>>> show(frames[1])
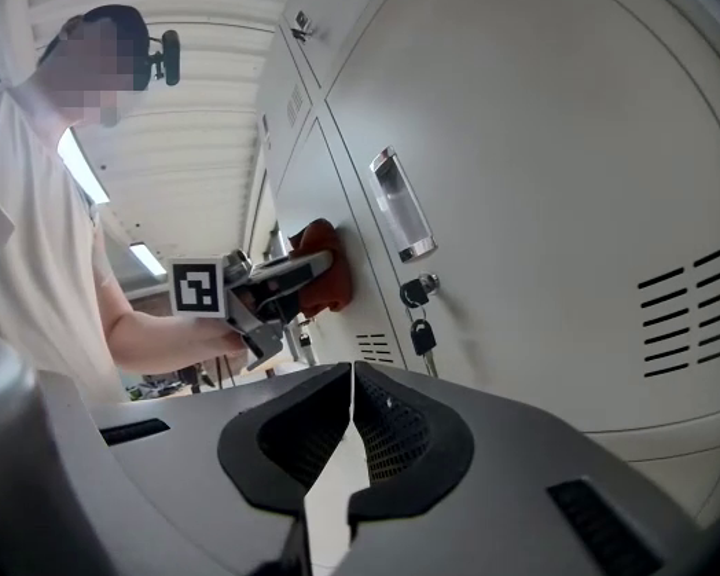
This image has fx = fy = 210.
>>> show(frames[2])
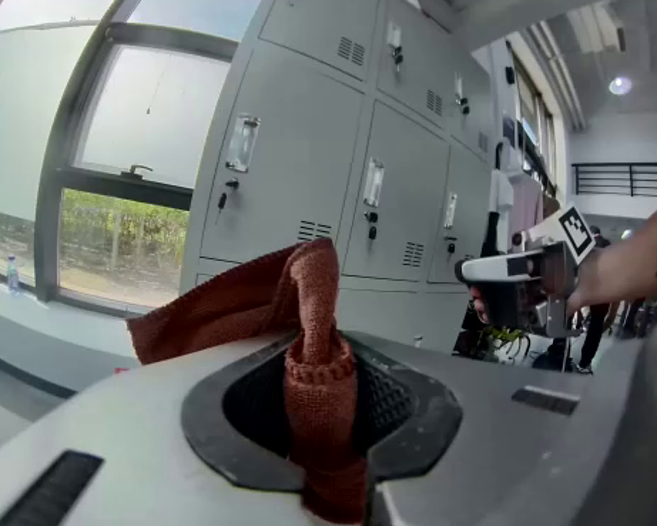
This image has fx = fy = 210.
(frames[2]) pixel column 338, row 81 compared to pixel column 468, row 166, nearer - pixel column 338, row 81
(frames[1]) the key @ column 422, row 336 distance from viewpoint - 15.5 cm
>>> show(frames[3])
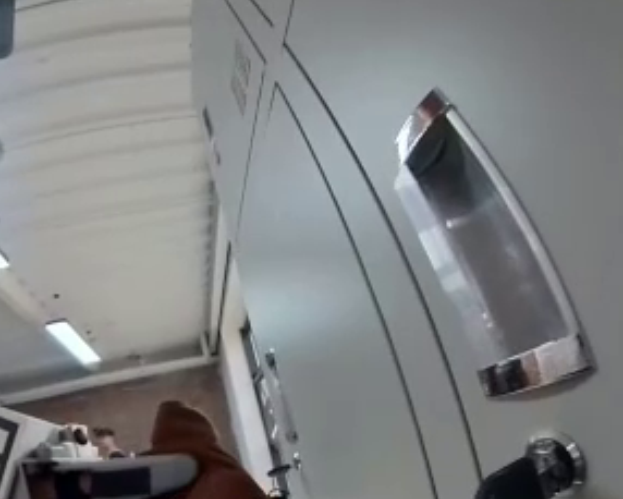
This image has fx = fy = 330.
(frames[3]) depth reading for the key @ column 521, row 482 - 7.0 cm
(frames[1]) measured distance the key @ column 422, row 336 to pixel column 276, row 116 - 53.7 cm
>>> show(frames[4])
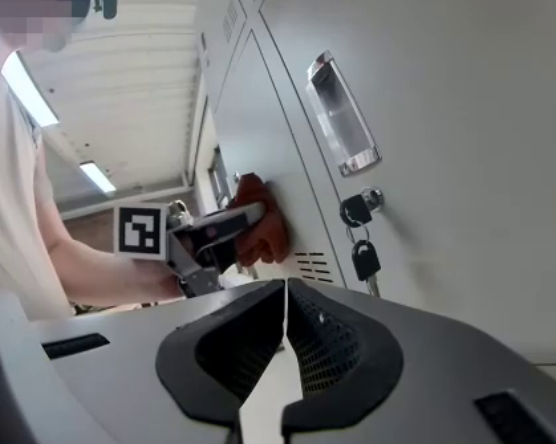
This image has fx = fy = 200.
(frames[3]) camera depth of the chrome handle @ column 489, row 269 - 11.0 cm
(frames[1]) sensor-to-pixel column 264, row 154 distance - 48.5 cm
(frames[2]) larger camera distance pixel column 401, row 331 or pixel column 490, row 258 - pixel column 401, row 331
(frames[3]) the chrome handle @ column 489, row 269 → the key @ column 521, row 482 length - 6.6 cm
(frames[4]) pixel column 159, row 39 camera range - 111.9 cm
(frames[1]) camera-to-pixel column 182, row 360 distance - 21.8 cm
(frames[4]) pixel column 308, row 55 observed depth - 14.5 cm
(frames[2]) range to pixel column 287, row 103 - 33.3 cm
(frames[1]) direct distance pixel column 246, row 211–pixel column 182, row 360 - 286.9 cm
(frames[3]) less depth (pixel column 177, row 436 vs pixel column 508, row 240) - pixel column 508, row 240
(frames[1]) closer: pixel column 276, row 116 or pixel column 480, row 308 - pixel column 480, row 308
